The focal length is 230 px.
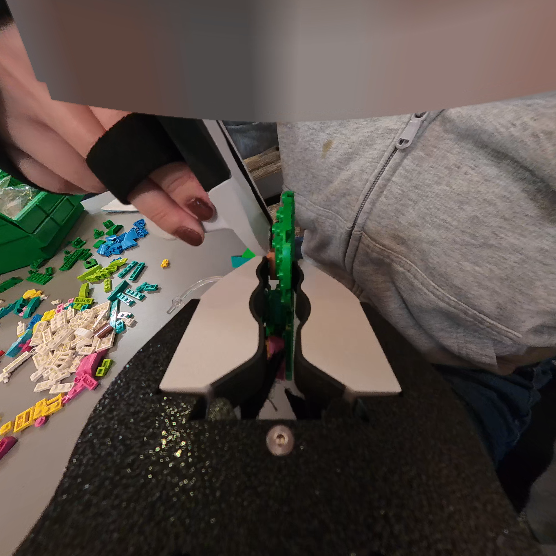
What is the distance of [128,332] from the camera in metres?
0.262

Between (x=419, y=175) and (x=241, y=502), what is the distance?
17.1 centimetres

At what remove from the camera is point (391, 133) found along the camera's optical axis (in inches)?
6.00

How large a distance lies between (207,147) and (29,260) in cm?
50.0

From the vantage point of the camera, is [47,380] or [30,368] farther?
[30,368]

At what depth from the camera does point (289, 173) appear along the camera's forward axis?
10.04 inches

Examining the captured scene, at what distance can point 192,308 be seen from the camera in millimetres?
90

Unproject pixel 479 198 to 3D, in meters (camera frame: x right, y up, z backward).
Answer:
(0.109, 0.043, -0.126)

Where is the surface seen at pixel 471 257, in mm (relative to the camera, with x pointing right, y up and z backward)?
(115, 12, -139)

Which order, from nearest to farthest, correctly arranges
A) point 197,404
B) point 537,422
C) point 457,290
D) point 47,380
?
point 197,404 < point 457,290 < point 47,380 < point 537,422

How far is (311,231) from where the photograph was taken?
267mm

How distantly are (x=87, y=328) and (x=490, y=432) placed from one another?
0.463 metres

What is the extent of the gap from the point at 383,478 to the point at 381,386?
23 mm

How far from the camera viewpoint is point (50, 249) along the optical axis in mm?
409

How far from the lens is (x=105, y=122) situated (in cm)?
9.5

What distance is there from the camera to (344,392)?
0.064 meters

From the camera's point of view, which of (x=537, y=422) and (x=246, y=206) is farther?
(x=537, y=422)

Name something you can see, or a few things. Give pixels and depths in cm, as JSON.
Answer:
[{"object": "grey zipped hoodie", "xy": [436, 226], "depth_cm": 14.3}, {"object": "green studded plate", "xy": [284, 240], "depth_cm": 11.7}, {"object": "green box", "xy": [32, 226], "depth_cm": 37.5}, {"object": "small brown brick", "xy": [272, 264], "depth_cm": 13.1}, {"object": "grey table", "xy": [192, 253], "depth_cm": 33.8}]
